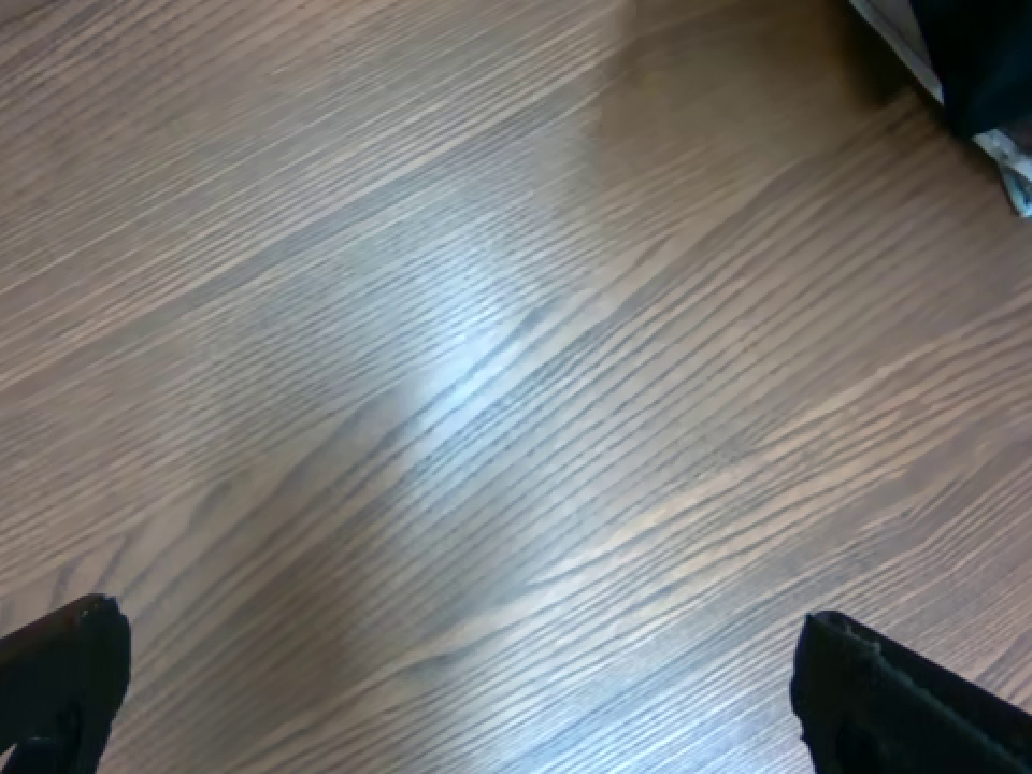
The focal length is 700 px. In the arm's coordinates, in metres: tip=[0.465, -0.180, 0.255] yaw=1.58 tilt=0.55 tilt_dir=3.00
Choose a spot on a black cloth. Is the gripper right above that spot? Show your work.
Black cloth: at (1026, 54)
Going straight down, the gripper lands at: (415, 500)
Error right in the image ≈ 0.274 m
Error up in the image ≈ 0.209 m
Image right, in the arm's axes = (cos(yaw), sin(yaw)) = (cos(1.58), sin(1.58)) = (-0.009, 1.000)
Image up, in the arm's axes = (-sin(yaw), cos(yaw)) = (-1.000, -0.009)
Move = error right × image right + error up × image up = 0.274 × (-0.009, 1.000) + 0.209 × (-1.000, -0.009) = (-0.211, 0.272) m
Target = tip + move = (0.465, -0.180) + (-0.211, 0.272) = (0.254, 0.092) m
Length of the move = √((-0.211)² + 0.272²) = 0.344 m
Lined up (within 0.02 m)? 0.344 ≥ 0.02, so no
